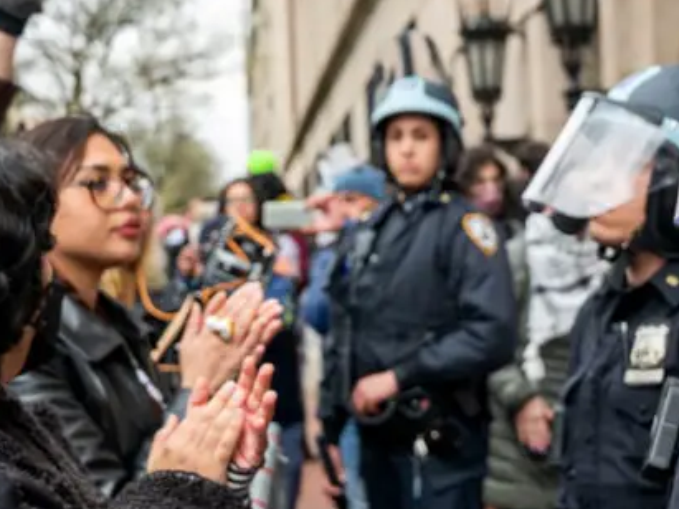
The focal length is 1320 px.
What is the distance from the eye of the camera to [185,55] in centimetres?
2516

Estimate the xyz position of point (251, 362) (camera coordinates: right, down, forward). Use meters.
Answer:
(-0.18, 0.22, 2.68)

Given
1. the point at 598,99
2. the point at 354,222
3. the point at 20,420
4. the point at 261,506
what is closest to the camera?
the point at 20,420

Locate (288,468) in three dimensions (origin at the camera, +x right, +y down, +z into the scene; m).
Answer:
(-0.23, 0.96, 5.92)

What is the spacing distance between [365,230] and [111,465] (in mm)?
2382

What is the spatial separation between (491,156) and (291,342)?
1.76m

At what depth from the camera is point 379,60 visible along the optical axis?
18920 mm

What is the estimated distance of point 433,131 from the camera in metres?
4.98

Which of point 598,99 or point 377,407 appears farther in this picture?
point 377,407

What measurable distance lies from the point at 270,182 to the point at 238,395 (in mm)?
7287

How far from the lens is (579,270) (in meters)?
5.04

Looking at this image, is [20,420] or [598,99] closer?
[20,420]

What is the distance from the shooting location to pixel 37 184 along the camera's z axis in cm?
218

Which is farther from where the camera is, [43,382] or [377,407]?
[377,407]

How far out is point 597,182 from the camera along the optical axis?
10.9 ft

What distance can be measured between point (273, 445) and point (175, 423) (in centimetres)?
188

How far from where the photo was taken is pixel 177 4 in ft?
78.3

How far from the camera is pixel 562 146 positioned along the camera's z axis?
3.34 meters

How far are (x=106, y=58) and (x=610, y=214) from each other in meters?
21.4

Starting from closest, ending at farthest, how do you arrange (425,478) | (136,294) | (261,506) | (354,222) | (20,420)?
(20,420), (261,506), (425,478), (136,294), (354,222)

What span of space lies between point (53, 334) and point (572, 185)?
1.39 meters

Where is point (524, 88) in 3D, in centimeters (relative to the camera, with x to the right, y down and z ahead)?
(152, -136, 1090)

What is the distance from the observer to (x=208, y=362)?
275cm
